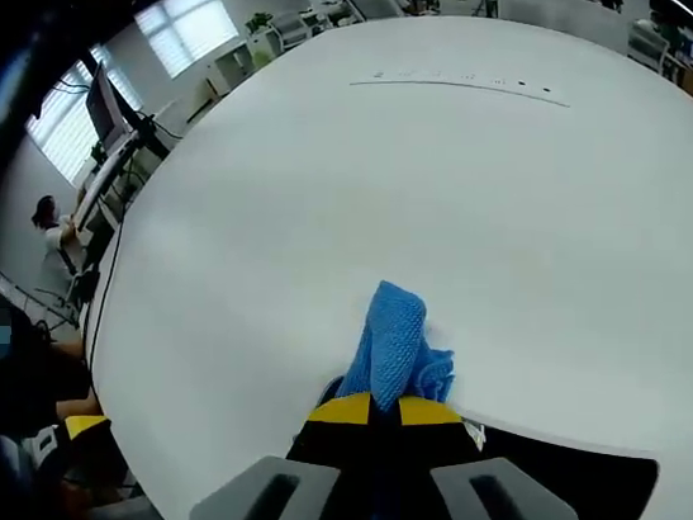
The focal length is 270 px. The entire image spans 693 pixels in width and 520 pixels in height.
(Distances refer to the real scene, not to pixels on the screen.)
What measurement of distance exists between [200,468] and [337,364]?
0.140 m

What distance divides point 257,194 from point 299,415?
194mm

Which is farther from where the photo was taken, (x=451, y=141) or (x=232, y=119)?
(x=232, y=119)

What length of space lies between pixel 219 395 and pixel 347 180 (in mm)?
189

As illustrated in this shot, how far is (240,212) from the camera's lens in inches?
9.29

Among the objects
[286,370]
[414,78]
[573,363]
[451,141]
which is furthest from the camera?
[414,78]

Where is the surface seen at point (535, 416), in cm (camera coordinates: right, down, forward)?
(9.4, 7.8, 9.2)

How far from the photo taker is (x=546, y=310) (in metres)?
0.117

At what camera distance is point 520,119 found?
0.195 metres

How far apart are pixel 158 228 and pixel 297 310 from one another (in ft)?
0.914

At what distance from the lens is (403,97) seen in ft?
0.860

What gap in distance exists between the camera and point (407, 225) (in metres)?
0.172

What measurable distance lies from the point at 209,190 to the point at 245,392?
238 millimetres

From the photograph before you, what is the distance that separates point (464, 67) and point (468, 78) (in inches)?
1.68

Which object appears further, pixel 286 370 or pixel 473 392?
pixel 286 370

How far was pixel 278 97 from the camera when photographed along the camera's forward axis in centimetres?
38.9

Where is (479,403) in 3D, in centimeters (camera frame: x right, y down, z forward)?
(6.5, 7.1, 10.7)

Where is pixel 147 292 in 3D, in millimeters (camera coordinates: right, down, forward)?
(-224, 31, 237)

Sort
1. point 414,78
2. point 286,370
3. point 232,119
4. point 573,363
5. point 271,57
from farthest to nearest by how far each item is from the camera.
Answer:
point 271,57
point 232,119
point 414,78
point 286,370
point 573,363

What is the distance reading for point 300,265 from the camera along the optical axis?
18.2 cm

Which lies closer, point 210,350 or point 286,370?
point 286,370

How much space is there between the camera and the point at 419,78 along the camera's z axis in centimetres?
28.2

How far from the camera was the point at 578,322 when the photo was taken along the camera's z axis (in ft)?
0.346
